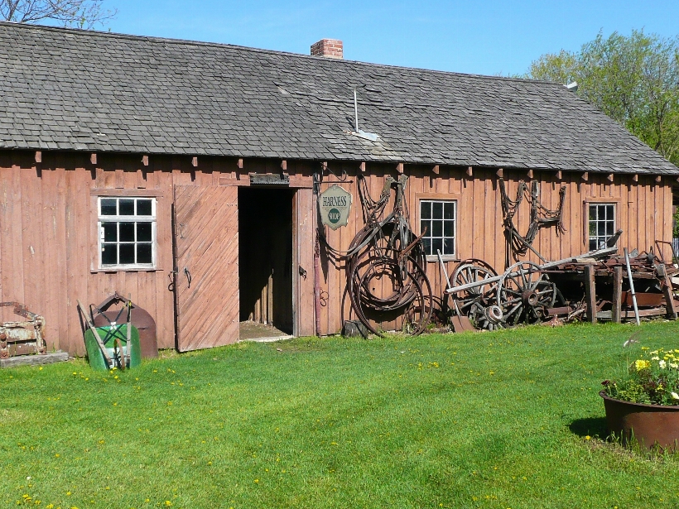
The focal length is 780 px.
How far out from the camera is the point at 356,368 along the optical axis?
10.5 m

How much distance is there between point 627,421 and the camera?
653 centimetres

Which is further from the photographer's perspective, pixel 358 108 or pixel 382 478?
pixel 358 108

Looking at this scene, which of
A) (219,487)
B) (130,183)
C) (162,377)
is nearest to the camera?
(219,487)

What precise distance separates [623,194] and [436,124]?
14.5 ft

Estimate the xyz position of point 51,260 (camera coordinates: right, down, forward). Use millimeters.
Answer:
(-4188, 84, 11329)

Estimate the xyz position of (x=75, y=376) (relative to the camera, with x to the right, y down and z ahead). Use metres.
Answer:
(-3.36, 1.56, 9.92)

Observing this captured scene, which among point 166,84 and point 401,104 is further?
point 401,104

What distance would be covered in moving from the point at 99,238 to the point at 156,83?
3.46 m

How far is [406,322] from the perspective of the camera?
563 inches

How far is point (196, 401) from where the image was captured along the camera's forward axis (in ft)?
28.5

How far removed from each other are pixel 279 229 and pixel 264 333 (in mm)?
2022

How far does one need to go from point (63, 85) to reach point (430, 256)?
23.1 feet

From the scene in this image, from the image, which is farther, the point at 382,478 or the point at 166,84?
the point at 166,84

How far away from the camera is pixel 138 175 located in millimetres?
11865

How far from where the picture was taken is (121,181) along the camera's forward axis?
11728 mm

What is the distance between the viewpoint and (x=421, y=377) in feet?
32.1

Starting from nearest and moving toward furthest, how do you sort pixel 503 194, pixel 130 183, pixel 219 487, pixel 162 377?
pixel 219 487, pixel 162 377, pixel 130 183, pixel 503 194

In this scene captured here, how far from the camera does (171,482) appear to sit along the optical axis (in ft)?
20.2

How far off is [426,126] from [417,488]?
10.5 m

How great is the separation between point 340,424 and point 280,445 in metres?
0.84

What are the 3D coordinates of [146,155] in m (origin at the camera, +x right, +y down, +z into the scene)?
(-2.90, -1.49, 11.71)

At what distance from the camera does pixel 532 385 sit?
919 centimetres
